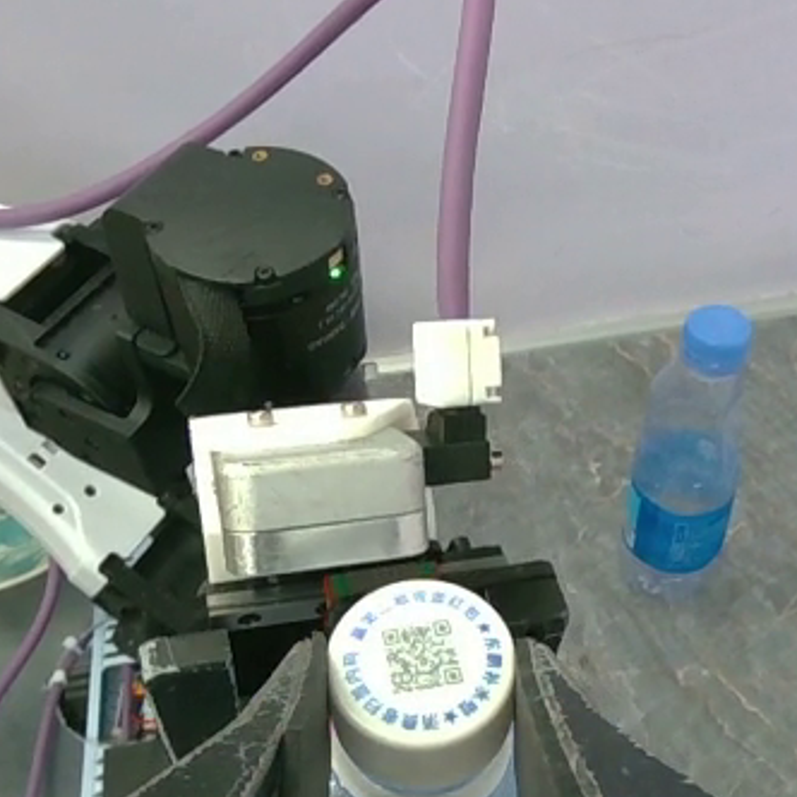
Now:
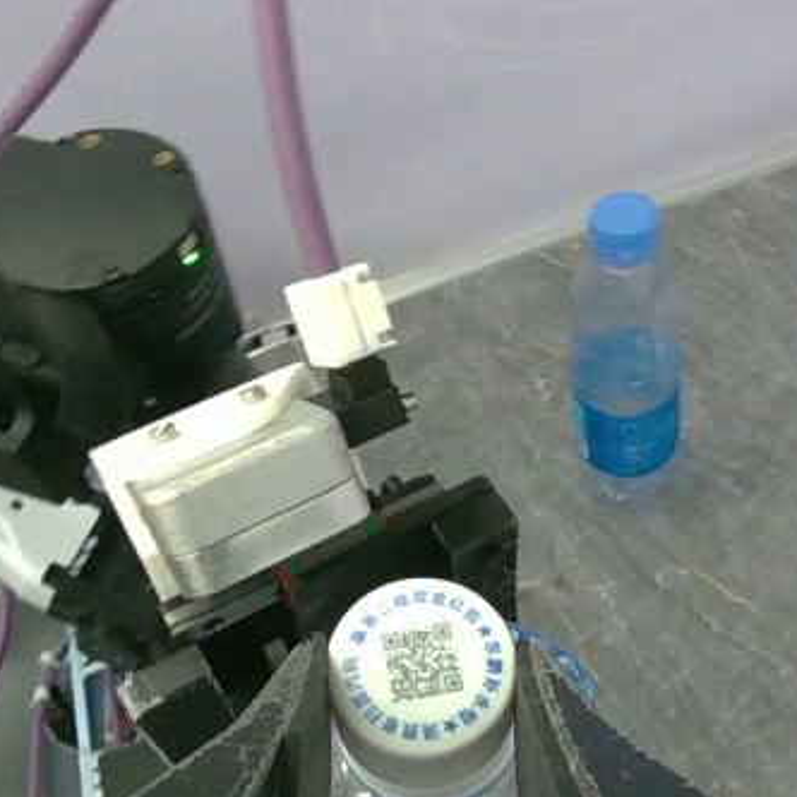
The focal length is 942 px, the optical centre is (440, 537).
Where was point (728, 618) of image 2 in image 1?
[742, 725]
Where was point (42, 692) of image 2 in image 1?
[59, 675]
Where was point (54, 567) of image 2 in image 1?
[112, 557]
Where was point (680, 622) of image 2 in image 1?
[695, 722]
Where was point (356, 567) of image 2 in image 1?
hidden
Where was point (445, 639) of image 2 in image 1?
moved
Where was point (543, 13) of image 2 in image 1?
[656, 123]
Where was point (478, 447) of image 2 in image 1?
[525, 516]
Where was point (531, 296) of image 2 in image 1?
[596, 382]
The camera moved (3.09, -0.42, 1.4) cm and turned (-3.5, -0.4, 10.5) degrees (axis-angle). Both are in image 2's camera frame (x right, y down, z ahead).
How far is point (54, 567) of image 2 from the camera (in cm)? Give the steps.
Match in image 1: (112, 557)
Lens distortion: small
Corrected for the turn = (112, 557) rotated by (3.5, 0.4, -10.5) degrees = (124, 558)
Parallax in x = 124 - 54 = 70 px
Pixels from centre = 124 - 440 = -316 px
Depth = (focal length * move right - pixels from centre * move ahead) / parallax = (942 * 3.09 - (-316) * 1.4) / 70 = (2910.78 - (-442.4)) / 70 = 3353.18 / 70 = 47.9 cm
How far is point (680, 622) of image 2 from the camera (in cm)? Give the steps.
Match in image 1: (695, 722)
Lens distortion: small
Corrected for the turn = (695, 722) rotated by (3.5, 0.4, -10.5) degrees = (724, 614)
Parallax in x = 724 - 680 = 44 px
Pixels from centre = 724 - 440 = 284 px
Depth = (focal length * move right - pixels from centre * move ahead) / parallax = (942 * 3.09 - 284 * 1.4) / 44 = (2910.78 - 397.6) / 44 = 2513.18 / 44 = 57.1 cm
